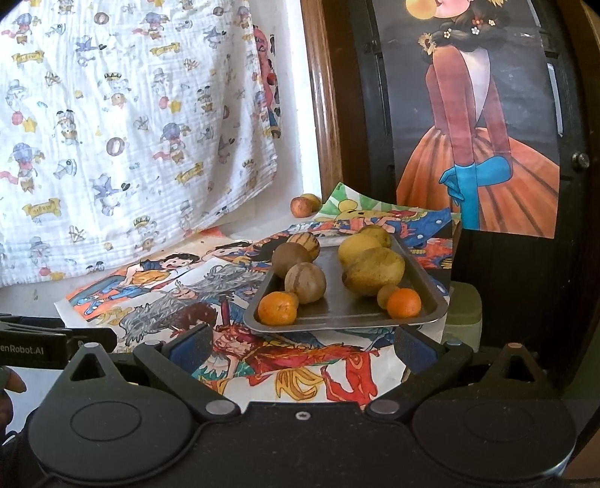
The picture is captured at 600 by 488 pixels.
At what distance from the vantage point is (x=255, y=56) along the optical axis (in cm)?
60.4

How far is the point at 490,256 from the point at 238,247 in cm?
81.5

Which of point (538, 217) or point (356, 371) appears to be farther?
point (538, 217)

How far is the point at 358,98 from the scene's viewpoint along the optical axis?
85.9 cm

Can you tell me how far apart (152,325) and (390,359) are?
239 millimetres

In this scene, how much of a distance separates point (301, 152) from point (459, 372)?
0.866 metres

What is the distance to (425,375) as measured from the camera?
66mm

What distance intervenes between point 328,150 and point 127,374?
819 millimetres

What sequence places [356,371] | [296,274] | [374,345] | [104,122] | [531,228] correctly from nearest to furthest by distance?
[356,371] < [374,345] < [296,274] < [104,122] < [531,228]

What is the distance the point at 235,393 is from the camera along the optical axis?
0.466 ft

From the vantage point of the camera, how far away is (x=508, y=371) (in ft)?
0.216

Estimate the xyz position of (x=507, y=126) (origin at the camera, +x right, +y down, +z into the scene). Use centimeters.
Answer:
(64.6, -41.7, 63.5)

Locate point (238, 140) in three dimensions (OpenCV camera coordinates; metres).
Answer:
(-0.155, -0.286, 0.627)

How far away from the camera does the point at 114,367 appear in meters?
0.062

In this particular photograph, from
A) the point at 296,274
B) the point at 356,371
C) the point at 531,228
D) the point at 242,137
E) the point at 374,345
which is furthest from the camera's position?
the point at 531,228

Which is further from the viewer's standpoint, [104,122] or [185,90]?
[185,90]

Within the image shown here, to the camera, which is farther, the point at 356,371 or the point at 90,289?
the point at 90,289

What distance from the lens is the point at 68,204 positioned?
338 mm

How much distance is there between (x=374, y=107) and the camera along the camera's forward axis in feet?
2.865

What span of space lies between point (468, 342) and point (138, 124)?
3.165 ft

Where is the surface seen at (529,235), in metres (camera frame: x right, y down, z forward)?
(0.755, -0.078, 0.705)

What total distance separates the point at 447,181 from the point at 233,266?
2.470ft

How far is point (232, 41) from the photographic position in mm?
535
